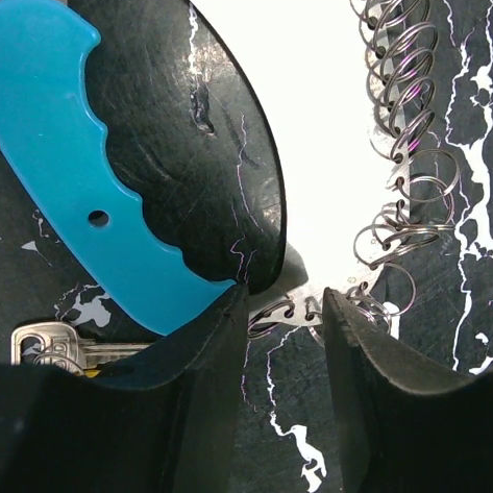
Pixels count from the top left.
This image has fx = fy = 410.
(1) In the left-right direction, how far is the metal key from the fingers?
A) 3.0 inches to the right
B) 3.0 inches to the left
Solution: B
